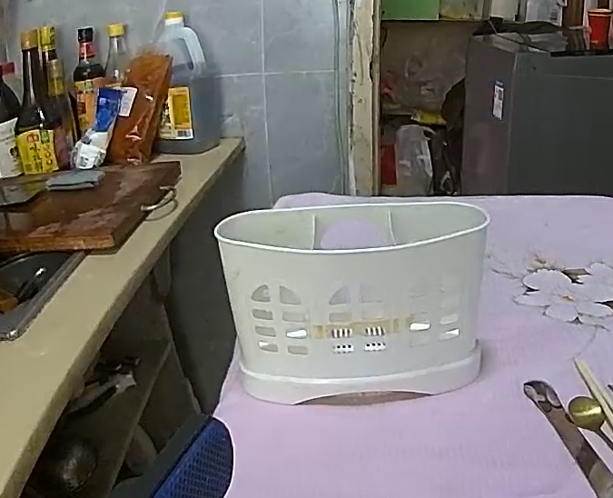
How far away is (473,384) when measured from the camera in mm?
404

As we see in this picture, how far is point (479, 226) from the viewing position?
1.236 feet

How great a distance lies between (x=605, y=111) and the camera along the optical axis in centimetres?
128.7

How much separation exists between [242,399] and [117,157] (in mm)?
654

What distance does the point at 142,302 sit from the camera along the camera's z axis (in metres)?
1.08

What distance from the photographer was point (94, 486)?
0.78m

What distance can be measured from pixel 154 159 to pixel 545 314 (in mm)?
748

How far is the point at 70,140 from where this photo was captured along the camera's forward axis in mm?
971

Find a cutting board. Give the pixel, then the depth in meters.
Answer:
[54,209], 0.721 meters

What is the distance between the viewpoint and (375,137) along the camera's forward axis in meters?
1.08

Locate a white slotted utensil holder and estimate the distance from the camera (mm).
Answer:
[352,303], 366 mm

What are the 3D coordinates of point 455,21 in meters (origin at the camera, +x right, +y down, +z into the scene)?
(0.544, -0.902, 2.019)

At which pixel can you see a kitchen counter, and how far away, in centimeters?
(47, 354), 47.3 centimeters

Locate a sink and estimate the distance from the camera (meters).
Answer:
(11, 285), 0.600 meters

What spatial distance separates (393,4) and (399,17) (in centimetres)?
5.5

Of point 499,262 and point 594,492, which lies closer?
point 594,492

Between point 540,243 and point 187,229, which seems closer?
point 540,243

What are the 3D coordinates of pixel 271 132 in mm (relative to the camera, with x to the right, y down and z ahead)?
(-73, -218, 1051)

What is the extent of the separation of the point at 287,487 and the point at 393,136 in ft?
5.73

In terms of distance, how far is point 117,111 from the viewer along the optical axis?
93.0cm

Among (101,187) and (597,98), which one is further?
(597,98)
